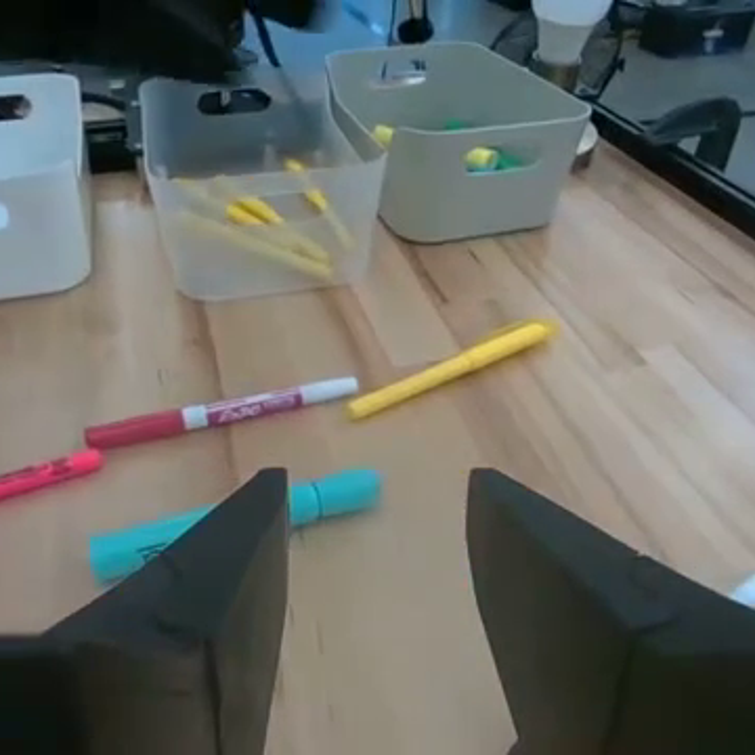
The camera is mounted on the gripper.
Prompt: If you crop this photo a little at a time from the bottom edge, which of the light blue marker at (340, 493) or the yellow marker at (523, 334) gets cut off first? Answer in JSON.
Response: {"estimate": "the light blue marker"}

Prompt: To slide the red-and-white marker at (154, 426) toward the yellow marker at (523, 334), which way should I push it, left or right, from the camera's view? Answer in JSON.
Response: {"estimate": "right"}

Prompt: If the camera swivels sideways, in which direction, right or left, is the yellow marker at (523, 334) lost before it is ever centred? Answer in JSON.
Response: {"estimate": "left"}

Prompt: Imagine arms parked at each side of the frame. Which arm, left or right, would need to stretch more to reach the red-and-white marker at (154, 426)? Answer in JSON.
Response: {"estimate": "right"}

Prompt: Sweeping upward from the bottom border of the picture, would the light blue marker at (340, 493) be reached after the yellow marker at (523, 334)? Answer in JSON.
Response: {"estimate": "no"}

